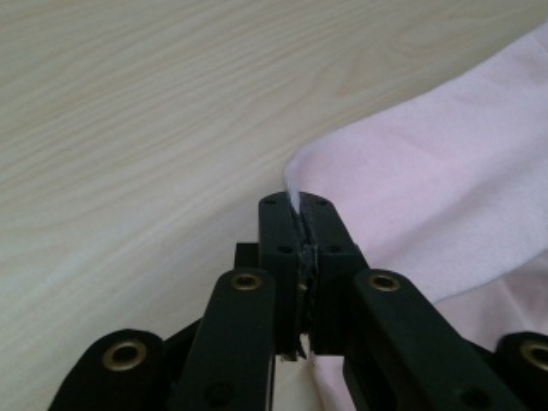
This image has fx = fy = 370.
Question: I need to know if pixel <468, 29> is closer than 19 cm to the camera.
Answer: no

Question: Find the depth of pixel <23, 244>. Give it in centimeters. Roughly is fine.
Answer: roughly 18 cm

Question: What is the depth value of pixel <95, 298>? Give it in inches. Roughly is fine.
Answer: roughly 7 in

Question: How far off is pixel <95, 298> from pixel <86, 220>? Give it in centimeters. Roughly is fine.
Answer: roughly 4 cm

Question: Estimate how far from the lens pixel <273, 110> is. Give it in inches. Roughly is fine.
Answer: roughly 10 in

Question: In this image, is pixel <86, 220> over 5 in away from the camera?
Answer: yes

